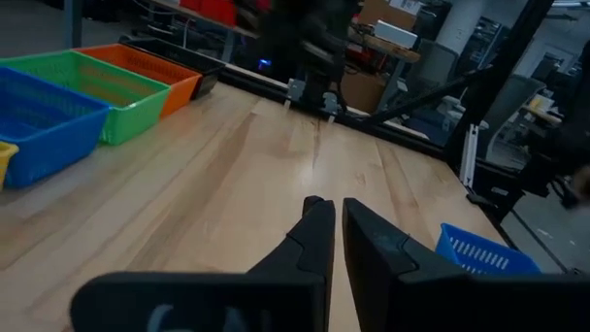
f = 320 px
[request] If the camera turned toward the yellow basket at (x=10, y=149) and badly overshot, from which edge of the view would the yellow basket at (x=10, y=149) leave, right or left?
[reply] right
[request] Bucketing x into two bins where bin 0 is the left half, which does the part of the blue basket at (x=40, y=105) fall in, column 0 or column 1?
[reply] column 0
